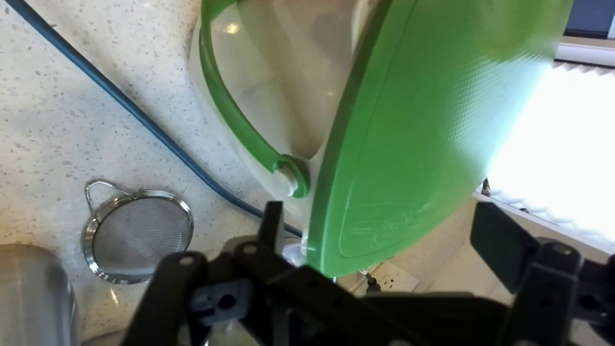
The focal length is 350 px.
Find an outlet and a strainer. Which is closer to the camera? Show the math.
Outlet: pixel (396, 281), depth ≈ 66.7 cm
Strainer: pixel (140, 226), depth ≈ 33.1 cm
Depths: 33.1 < 66.7
Closer: strainer
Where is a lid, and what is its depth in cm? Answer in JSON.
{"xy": [455, 55], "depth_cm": 17.7}
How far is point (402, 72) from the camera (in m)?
0.158
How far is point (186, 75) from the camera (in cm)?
32.3
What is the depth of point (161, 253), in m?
0.348
